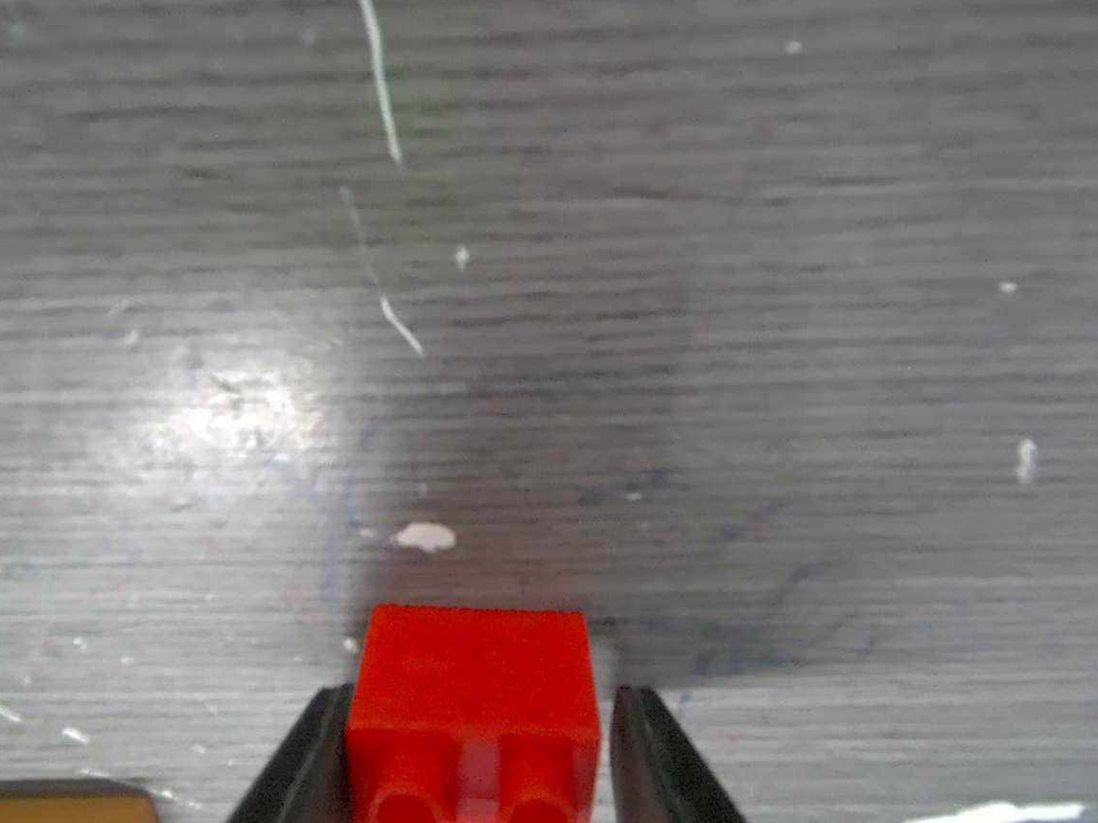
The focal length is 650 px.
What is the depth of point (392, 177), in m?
0.07
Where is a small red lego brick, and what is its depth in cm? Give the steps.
Location: (471, 723)
Opposite edges: (349, 761), (595, 771)
Apparent span = sqrt((595 - 349)**2 + (771 - 761)**2) = 246 px
Real span ~ 3.1 cm
Distance = focal length * real span / apparent span = 650 * 3.1 / 246 = 8.2 cm
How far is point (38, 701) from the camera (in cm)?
10.3
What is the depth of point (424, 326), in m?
0.08
